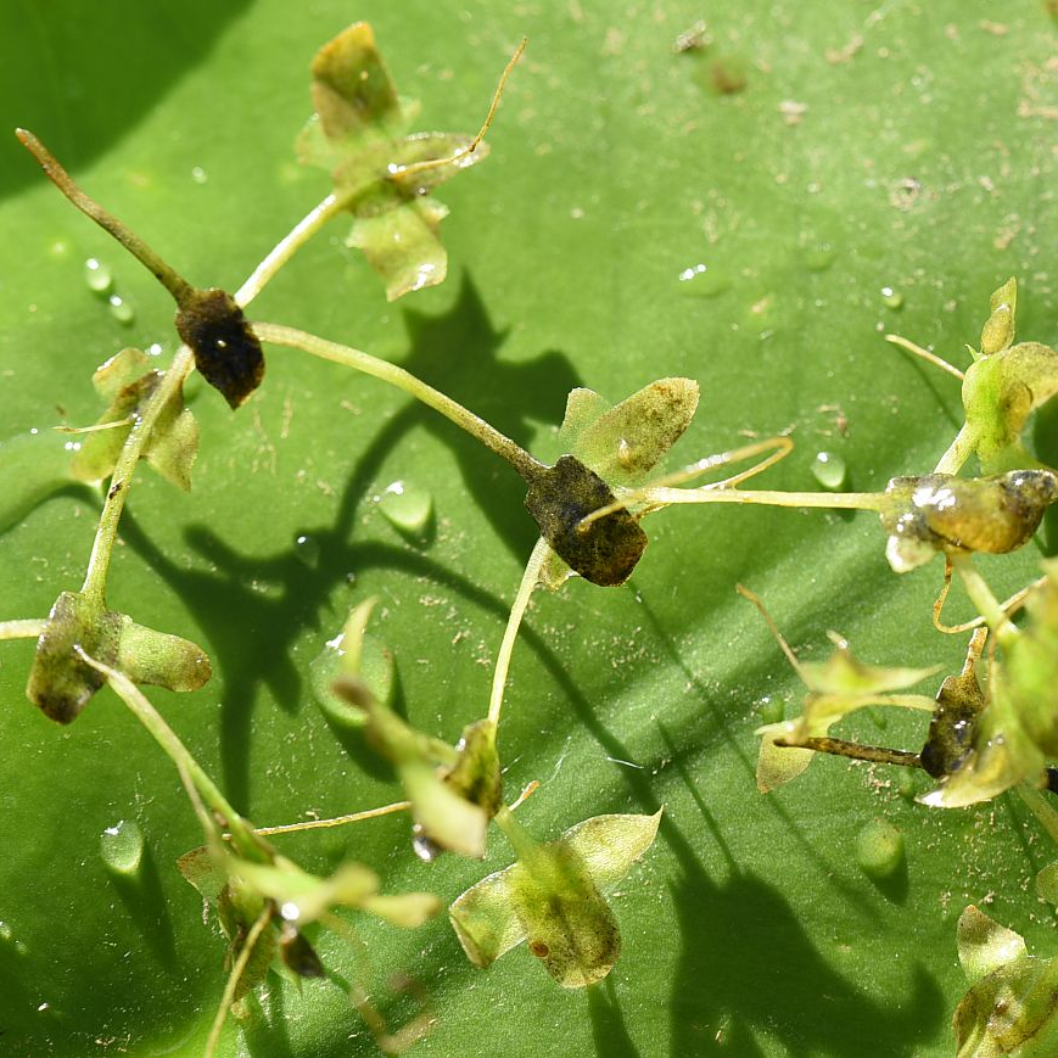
### How much distance separates the camera from the green leaf located at (x=555, y=899) (mm)? Digits only.
80

### Can u tell how long the plant stem located at (x=407, y=387) is
Give it in mm. Digits only.
14

